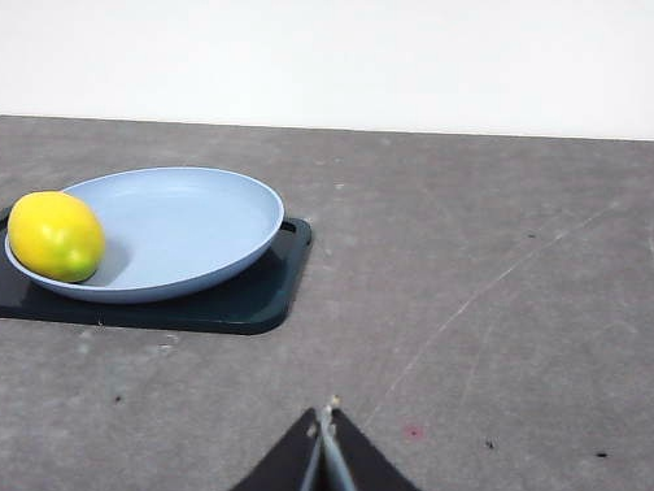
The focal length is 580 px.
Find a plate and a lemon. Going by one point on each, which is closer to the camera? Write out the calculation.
Plate: pixel (184, 227), depth ≈ 47.4 cm
Lemon: pixel (57, 237), depth ≈ 38.0 cm
Compare the depths: 38.0 < 47.4
Answer: lemon
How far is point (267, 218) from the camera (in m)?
0.460
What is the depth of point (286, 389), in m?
0.327
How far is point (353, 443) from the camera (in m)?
0.110
